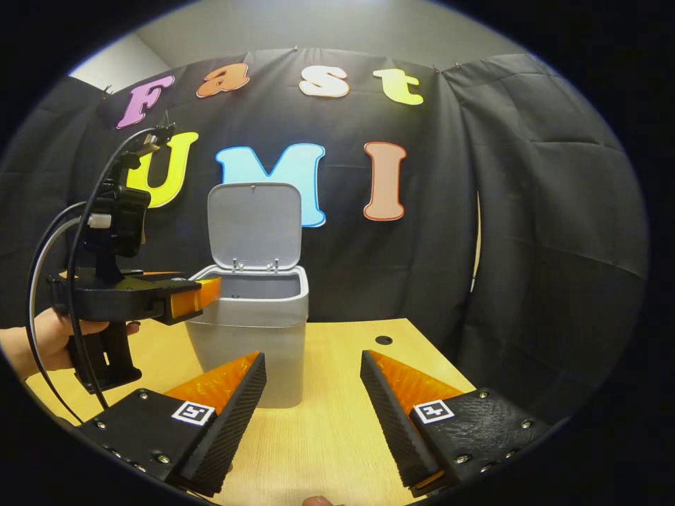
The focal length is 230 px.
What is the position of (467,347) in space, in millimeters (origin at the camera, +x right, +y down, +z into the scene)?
(527, 411, 707)

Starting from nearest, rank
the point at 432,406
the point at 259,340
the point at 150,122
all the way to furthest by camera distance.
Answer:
the point at 432,406, the point at 259,340, the point at 150,122

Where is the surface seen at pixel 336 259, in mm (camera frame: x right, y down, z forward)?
(-3, 24, 705)

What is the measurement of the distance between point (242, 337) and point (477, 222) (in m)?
0.83

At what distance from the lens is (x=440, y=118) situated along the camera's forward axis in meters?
0.66

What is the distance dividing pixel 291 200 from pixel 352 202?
0.31 m

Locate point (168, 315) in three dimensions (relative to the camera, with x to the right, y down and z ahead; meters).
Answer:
(-0.146, 0.062, 0.148)

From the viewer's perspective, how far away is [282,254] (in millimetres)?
431

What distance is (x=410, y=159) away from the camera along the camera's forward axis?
0.68m

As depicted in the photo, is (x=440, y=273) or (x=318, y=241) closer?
(x=318, y=241)

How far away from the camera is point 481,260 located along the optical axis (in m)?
0.68

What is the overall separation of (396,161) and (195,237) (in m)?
0.70

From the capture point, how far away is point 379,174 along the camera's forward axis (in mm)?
663

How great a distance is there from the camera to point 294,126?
58.8 centimetres

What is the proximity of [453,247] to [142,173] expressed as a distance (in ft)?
3.76

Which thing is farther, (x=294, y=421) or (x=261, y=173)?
(x=261, y=173)

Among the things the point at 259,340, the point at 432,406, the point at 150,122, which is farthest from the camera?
the point at 150,122

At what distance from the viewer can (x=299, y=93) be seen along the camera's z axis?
22.45 inches

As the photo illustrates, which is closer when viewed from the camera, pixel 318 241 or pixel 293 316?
pixel 293 316

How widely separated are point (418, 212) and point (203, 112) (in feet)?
2.77

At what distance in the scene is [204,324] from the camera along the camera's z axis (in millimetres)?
249

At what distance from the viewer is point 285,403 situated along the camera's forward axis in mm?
320

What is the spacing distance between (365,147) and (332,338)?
26.92 inches
